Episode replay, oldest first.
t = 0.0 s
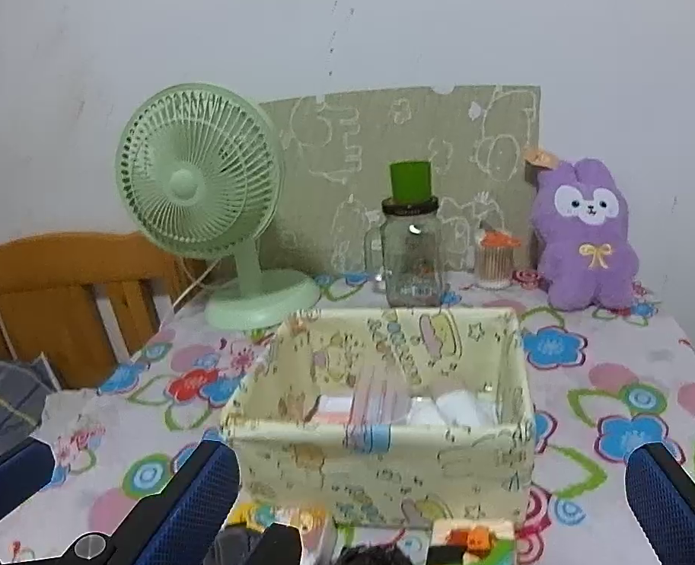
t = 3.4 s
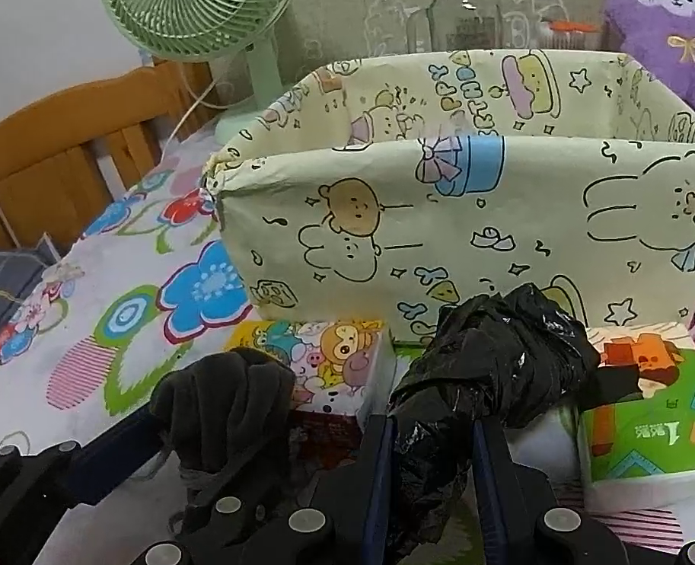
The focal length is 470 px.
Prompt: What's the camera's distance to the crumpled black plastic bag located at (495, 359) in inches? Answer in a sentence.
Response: In this image, the depth of the crumpled black plastic bag located at (495, 359) is roughly 4.7 inches.

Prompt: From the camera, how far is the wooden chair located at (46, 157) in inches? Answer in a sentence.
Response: The wooden chair located at (46, 157) lies at roughly 29.9 inches from the camera.

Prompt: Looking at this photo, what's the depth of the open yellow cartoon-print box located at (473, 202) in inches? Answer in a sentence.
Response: From the lens, the open yellow cartoon-print box located at (473, 202) is about 5.9 inches away.

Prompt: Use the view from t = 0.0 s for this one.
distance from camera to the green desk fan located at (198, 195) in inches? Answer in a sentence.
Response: From the lens, the green desk fan located at (198, 195) is about 19.8 inches away.

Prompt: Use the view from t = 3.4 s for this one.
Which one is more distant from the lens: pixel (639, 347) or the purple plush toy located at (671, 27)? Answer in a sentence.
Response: Out of pixel (639, 347) and the purple plush toy located at (671, 27), the one further from the camera is the purple plush toy located at (671, 27).

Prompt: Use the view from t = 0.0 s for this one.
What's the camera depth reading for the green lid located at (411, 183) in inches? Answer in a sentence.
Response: The depth of the green lid located at (411, 183) is 21.7 inches.

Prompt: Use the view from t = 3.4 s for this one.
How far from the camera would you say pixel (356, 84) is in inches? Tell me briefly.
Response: The z-distance from the camera to pixel (356, 84) is 10.9 inches.

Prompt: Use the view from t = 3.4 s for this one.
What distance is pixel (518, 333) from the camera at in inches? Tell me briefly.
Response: Pixel (518, 333) sits 5.1 inches from the camera.

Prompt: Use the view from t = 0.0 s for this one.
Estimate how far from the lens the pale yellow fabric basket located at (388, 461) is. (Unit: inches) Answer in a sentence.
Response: From where the picture was taken, the pale yellow fabric basket located at (388, 461) is about 10.2 inches away.

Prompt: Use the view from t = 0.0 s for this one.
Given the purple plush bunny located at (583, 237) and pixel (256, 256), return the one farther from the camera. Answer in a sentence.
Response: Seen from the camera, of the purple plush bunny located at (583, 237) and pixel (256, 256) the further one is pixel (256, 256).

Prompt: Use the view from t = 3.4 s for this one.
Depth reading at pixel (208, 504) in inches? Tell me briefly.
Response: Along the camera's viewing axis, pixel (208, 504) is 4.5 inches out.

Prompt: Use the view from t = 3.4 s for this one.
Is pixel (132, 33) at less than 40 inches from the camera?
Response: Yes

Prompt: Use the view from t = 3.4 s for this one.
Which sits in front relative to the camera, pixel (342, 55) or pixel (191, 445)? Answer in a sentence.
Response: Weighing pixel (342, 55) against pixel (191, 445) for camera distance, the nearer is pixel (191, 445).

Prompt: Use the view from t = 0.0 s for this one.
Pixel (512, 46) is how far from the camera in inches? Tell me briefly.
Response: Measured from the camera, pixel (512, 46) is 22.4 inches away.

